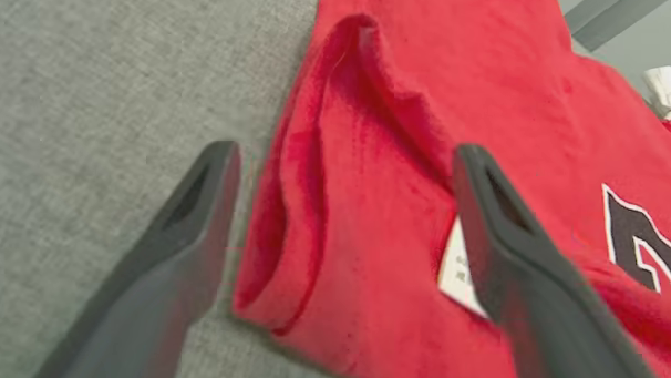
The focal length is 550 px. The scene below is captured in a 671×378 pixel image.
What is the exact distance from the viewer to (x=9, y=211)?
0.340ft

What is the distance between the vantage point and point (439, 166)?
16.1cm

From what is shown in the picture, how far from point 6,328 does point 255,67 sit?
9.1 centimetres

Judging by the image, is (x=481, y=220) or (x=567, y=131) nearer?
(x=481, y=220)

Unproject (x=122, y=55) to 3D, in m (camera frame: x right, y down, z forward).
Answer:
(-0.054, -0.033, 0.132)

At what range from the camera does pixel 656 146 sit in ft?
0.898

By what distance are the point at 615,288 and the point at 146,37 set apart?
0.164 meters

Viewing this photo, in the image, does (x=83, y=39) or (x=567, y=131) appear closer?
(x=83, y=39)

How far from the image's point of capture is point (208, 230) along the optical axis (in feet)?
0.281

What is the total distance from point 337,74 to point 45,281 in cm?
9.3

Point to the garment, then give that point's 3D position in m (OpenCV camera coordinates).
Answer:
[411,83], at (0.022, -0.030, 0.154)

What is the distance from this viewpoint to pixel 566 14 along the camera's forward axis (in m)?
0.655

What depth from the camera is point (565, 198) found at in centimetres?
20.9

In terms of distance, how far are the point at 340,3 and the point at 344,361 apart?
119 millimetres

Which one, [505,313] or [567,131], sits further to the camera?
[567,131]

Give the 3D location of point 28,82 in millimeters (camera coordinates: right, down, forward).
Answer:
(-68, -23, 115)

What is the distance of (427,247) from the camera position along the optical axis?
14.9cm

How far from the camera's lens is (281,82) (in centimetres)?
15.8
